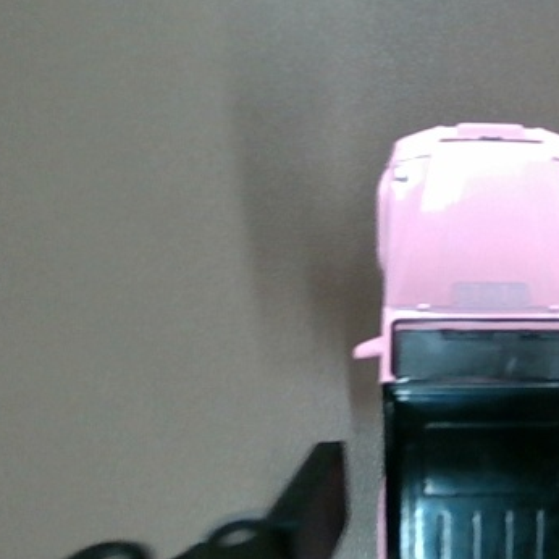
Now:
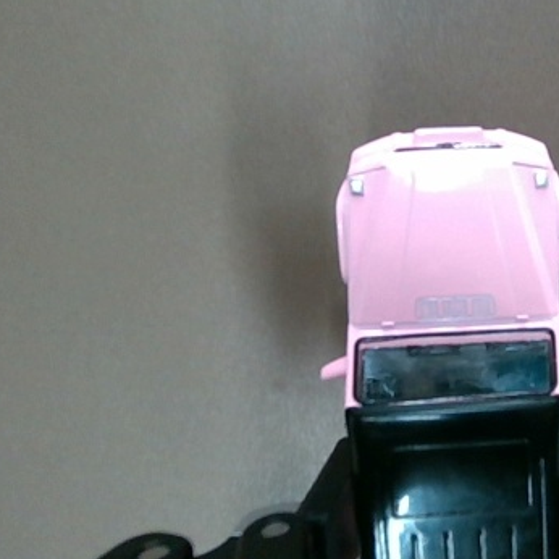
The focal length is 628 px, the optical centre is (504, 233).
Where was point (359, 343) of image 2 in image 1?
moved
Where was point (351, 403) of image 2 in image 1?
moved
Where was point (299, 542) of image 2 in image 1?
on the gripper
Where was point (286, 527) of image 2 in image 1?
on the gripper
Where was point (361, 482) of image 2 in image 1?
on the gripper
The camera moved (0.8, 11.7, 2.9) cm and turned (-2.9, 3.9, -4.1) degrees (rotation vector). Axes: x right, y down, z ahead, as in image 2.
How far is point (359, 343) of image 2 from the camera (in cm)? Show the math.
In image 1: it moved, so can't triangulate
Estimated depth: about 12.8 cm
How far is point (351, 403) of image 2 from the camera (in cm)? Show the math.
In image 1: it moved, so can't triangulate
Estimated depth: about 12.4 cm
